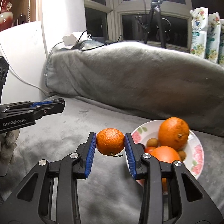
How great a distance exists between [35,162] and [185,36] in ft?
4.118

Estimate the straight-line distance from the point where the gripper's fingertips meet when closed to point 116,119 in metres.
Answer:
0.178

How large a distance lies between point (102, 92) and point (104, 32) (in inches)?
33.12

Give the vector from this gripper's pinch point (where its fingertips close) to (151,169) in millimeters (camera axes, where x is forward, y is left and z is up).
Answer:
(-67, -31, -8)

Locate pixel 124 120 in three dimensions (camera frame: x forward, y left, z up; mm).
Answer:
(302, -36, -24)

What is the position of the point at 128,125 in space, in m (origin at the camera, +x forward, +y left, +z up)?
(0.285, -0.045, -0.037)

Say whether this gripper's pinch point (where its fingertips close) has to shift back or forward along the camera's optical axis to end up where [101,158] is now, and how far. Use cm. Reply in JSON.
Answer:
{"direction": "forward", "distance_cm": 8.3}

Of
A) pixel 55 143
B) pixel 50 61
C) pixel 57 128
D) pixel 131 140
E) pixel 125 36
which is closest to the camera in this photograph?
pixel 131 140

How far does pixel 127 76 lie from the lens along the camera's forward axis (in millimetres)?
250

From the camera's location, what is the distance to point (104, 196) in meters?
0.145

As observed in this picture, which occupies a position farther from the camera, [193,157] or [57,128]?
[57,128]

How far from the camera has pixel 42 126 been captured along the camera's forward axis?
29.4 cm

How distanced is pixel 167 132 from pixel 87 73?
270 millimetres

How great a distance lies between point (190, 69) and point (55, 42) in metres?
0.552

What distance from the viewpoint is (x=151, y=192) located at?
44mm

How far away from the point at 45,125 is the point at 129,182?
29.9cm

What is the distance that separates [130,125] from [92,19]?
0.903 metres

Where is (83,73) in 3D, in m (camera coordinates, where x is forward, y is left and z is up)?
(0.313, 0.091, 0.124)

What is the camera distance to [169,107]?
0.246 metres

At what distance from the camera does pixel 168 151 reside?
136 millimetres

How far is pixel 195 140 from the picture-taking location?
18.7cm

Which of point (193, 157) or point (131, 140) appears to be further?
point (193, 157)

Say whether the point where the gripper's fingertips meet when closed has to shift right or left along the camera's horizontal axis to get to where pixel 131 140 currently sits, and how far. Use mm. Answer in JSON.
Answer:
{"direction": "right", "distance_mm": 23}

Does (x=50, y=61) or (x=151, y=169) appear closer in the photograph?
(x=151, y=169)

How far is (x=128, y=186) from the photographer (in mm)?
159

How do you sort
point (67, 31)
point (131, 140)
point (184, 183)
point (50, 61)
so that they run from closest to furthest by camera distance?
point (184, 183), point (131, 140), point (50, 61), point (67, 31)

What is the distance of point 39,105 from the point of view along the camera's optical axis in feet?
0.457
